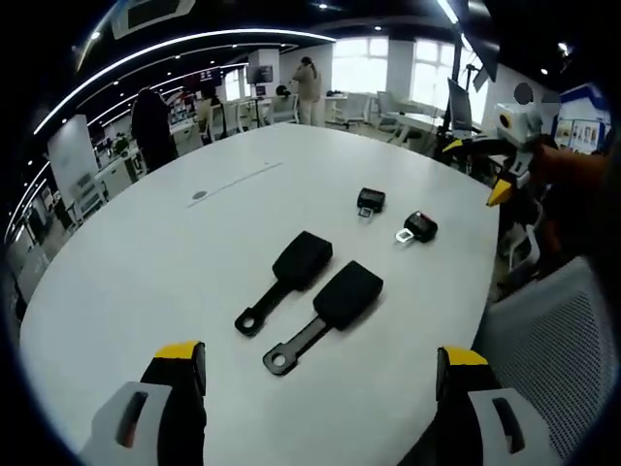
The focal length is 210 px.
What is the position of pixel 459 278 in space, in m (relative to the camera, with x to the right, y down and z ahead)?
(0.213, 0.045, 0.260)

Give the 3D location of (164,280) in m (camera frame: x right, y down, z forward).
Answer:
(-0.247, 0.050, 0.258)

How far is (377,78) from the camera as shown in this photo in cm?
300.7

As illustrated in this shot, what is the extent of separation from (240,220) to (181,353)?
30.2 centimetres

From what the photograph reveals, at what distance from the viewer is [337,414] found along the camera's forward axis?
0.500 feet

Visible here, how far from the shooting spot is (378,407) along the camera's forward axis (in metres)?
0.154

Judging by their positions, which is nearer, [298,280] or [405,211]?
[298,280]

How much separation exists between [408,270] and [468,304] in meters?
0.105

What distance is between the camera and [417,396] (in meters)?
0.157

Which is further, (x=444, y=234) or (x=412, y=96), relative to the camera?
(x=412, y=96)

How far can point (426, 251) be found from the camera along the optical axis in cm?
29.7

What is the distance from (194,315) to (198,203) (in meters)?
0.282

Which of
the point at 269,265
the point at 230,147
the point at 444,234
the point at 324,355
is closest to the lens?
the point at 324,355

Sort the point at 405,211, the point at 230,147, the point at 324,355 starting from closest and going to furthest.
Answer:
the point at 324,355, the point at 405,211, the point at 230,147

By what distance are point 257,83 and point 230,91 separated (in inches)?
37.84

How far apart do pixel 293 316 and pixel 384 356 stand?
0.114m

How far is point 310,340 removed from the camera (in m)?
0.207

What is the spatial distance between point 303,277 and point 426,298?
0.538 feet

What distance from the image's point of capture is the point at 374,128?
3059 mm

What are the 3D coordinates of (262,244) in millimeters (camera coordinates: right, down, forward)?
(-88, -6, 309)

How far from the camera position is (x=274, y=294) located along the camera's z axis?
0.801 feet

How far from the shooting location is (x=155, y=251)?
299 millimetres

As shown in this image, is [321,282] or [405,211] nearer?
[321,282]
